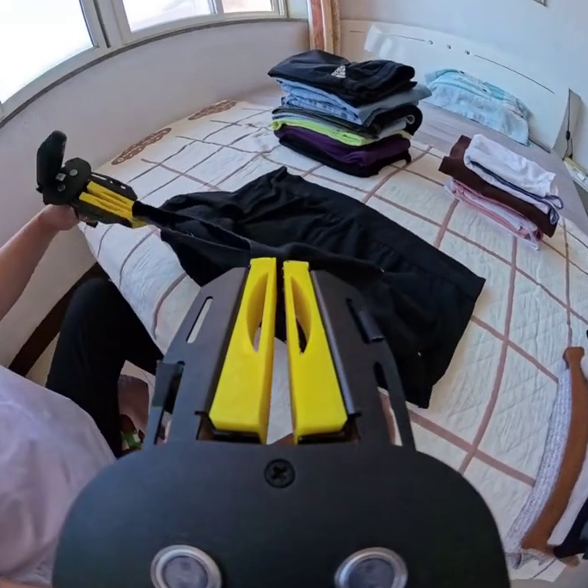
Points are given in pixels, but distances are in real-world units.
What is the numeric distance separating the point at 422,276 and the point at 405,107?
468 millimetres

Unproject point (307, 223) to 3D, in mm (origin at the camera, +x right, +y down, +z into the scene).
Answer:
(25, -129, 428)

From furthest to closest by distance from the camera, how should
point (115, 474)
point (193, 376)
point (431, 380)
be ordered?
point (431, 380)
point (193, 376)
point (115, 474)

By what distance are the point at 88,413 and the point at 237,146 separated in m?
0.833

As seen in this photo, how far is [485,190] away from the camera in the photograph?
1.323 ft

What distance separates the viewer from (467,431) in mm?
241

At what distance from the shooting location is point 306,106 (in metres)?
0.528

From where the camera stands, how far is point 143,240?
1.562 ft

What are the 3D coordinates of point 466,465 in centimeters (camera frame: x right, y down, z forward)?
(22.6, 22.1, 21.8)

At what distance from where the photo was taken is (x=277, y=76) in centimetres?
48.9

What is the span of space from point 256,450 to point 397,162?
0.731 meters

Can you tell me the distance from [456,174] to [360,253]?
0.322 m

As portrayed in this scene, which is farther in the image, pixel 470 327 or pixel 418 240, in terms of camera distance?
pixel 418 240

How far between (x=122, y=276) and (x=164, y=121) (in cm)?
100.6

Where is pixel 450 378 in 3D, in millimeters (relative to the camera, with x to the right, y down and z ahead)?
(217, 117, 283)

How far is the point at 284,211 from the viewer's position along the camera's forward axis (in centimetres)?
45.6

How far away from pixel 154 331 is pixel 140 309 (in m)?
0.064

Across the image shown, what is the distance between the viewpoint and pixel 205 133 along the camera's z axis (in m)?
0.798

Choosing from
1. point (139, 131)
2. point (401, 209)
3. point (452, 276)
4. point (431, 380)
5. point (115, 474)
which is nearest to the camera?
point (115, 474)

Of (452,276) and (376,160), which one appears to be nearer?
(452,276)

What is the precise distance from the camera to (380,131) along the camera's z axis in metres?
0.464

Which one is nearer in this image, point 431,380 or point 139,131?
point 431,380

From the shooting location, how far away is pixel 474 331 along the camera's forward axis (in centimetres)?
31.4
